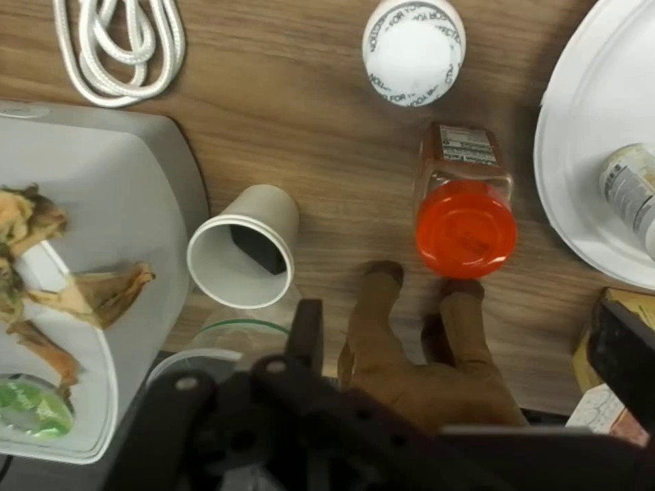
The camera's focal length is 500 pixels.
Estimate the width of the bottle cap at (466, 224): is it below 3 centimeters?
Nope

which direction does the bottle cap at (466, 224) have to move sideways to be centered in the pic?
Left

